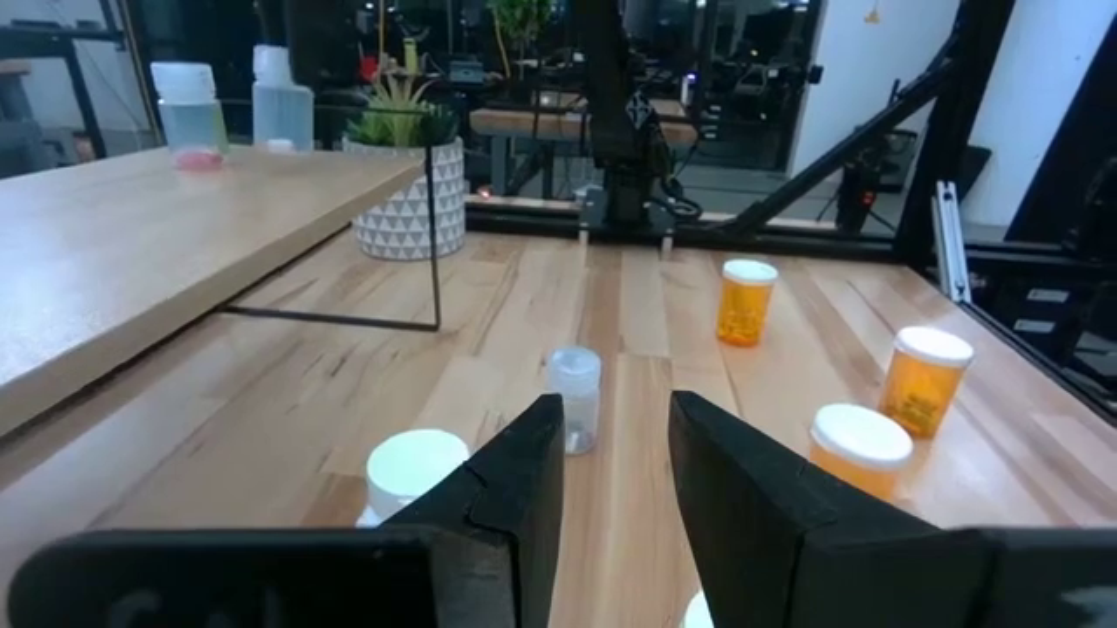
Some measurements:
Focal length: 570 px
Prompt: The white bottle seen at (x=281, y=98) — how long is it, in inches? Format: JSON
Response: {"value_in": 2.4}

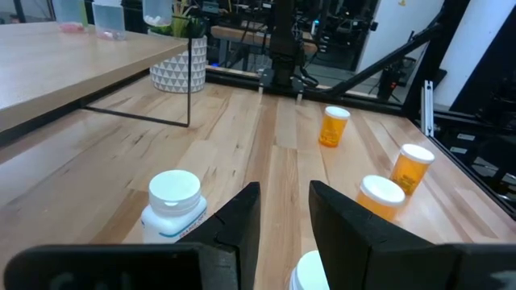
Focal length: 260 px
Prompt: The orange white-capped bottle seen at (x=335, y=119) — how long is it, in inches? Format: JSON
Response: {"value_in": 2.9}

